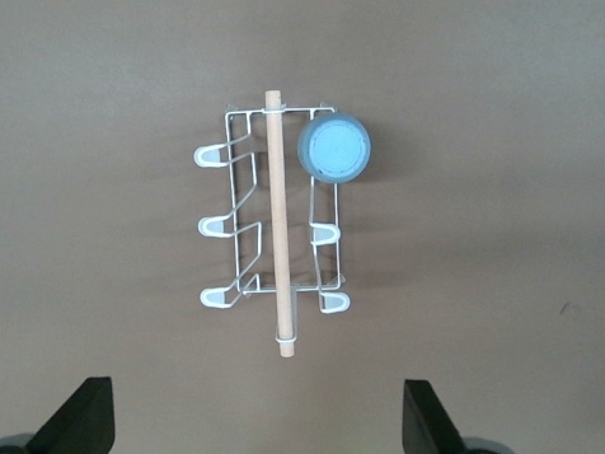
Operator: what is distance of point (523, 288) to the camera
a. 315 mm b. 648 mm
Robot: b.
Operator: In three-dimensional space, how far apart are point (59, 48) and point (465, 267)?
a. 294 mm b. 575 mm
Robot: b.
Operator: i need the depth for point (78, 266)
a. 641 mm b. 1158 mm
Robot: a.
Operator: need distance point (523, 288) to point (362, 27)
a. 220 mm b. 388 mm
Robot: b.
Operator: Tell me how far into the scene point (59, 48) sits, measured from the camera.
a. 180 mm b. 323 mm c. 1048 mm d. 582 mm
Robot: d.
Operator: Where along the depth axis is point (362, 27), counting from the camera?
a. 578 mm b. 398 mm
Robot: a.
Operator: What's the z-distance of point (573, 15) from the camera?
a. 576 mm b. 358 mm
Robot: a.
Operator: Estimate the camera's range to point (465, 267).
a. 384 mm b. 642 mm
Robot: b.
